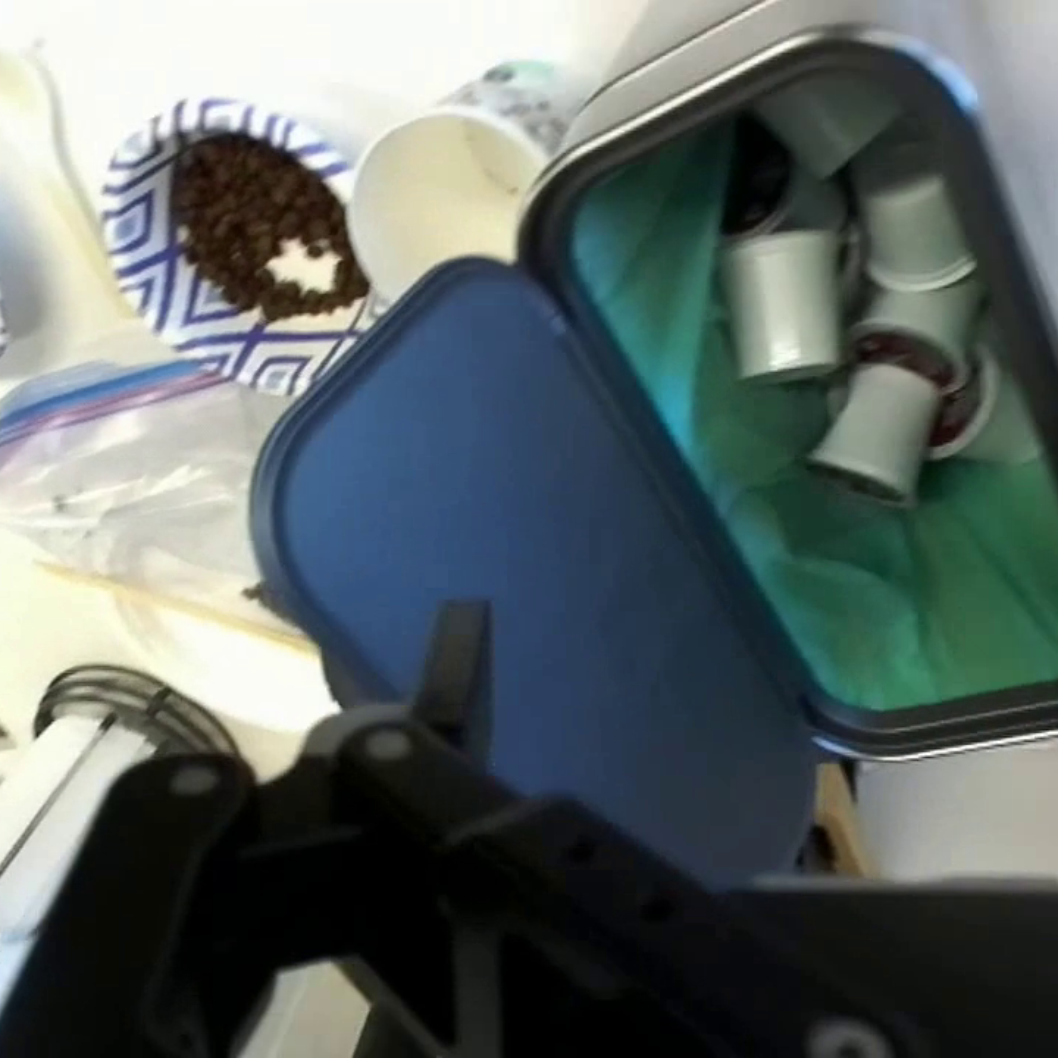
Question: what's the real distance the coffee pod at x=869, y=453 to the lid at x=457, y=482
Round it.
Answer: 21cm

Question: What's the overall length of the coffee pod at x=869, y=453? Round it.
Answer: 5cm

Question: How wide should I open the fingers to get around the coffee pod at x=869, y=453? Round it.
Answer: 4cm

Question: the depth at the coffee pod at x=869, y=453? Round it.
Answer: 42cm

